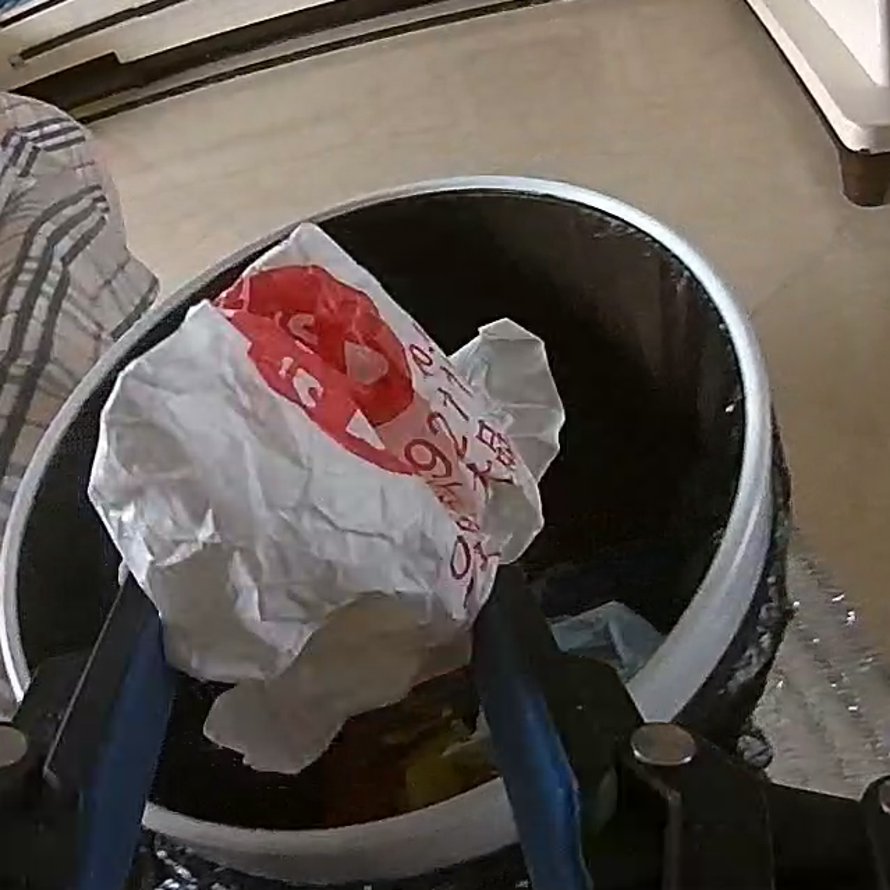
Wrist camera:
**Sweeping your eyes across from the right edge, would the trash bin located at 667,485 be seen before or after the midpoint?**
before

**Starting at the middle of the photo, does the path to the trash bin located at 667,485 head away from or towards the right border?**
towards

